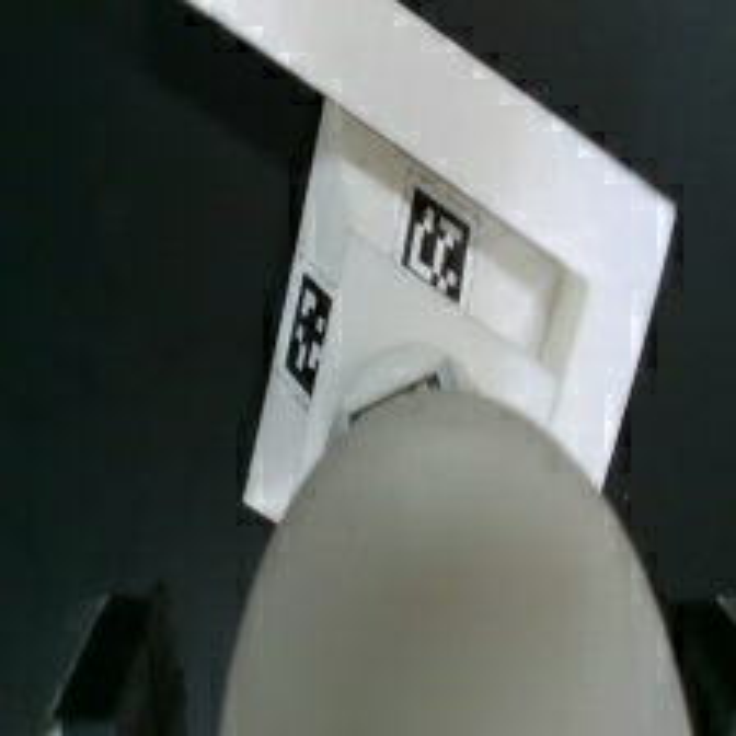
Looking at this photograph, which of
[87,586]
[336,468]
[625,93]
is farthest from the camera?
[87,586]

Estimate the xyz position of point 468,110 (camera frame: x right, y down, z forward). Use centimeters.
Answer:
(2.7, -4.1, 15.0)

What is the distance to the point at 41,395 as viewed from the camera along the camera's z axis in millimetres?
192

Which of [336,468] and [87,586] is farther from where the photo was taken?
[87,586]

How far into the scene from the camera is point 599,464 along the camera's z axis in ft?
0.531

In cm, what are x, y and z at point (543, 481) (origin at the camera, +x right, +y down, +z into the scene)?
(2.5, 1.0, 7.5)

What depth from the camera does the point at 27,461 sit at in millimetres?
196

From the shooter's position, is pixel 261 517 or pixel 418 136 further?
pixel 261 517

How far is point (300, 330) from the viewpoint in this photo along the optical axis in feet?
0.573

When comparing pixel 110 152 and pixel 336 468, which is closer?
pixel 336 468

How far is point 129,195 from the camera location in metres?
0.184

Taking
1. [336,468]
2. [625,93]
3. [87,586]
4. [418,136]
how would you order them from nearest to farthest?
1. [336,468]
2. [418,136]
3. [625,93]
4. [87,586]

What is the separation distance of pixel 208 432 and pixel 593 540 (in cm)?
15.2

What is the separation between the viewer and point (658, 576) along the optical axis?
0.201 metres

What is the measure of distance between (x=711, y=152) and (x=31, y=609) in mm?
270

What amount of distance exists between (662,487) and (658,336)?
33 millimetres

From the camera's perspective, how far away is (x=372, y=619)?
7.1 cm

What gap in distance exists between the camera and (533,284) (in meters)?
0.172

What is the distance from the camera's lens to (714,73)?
0.178 meters

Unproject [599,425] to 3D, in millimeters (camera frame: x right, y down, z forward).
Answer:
(70, 11, 161)

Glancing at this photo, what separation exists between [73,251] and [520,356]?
156mm

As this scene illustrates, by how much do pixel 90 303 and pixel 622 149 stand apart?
191 mm

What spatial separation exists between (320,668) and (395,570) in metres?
0.013
